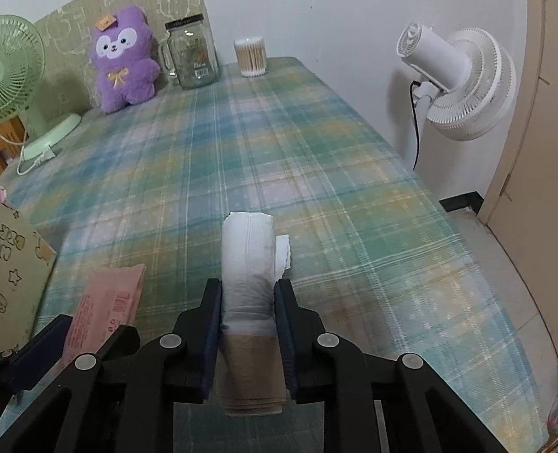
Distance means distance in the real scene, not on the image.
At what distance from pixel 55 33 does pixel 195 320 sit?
706 millimetres

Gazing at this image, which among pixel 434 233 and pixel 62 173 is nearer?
pixel 434 233

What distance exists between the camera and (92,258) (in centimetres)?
19.8

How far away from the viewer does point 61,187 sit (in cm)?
28.8

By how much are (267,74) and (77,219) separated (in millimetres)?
401

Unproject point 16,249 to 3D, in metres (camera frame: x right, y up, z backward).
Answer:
(-0.205, -0.021, -0.146)

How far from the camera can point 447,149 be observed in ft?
2.828

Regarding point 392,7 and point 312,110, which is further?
point 392,7

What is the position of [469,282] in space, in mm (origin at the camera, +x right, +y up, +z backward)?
(130, -38, -154)

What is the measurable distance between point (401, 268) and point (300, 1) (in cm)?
58.9

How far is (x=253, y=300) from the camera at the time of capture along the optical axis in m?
0.116

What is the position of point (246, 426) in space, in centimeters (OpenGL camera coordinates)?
(-1.3, -10.2, -11.5)

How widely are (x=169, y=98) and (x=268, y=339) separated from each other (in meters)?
0.477

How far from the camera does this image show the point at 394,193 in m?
0.216

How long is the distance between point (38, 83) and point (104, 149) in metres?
0.241

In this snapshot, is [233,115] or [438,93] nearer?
[233,115]

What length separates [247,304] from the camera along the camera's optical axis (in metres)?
0.115

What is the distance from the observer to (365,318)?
0.151 meters

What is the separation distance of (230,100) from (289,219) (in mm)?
264

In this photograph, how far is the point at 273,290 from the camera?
0.122m

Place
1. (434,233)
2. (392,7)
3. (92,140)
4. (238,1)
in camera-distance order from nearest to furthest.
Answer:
1. (434,233)
2. (92,140)
3. (238,1)
4. (392,7)

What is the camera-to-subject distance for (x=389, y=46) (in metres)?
0.562

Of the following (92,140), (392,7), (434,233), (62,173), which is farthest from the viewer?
(392,7)
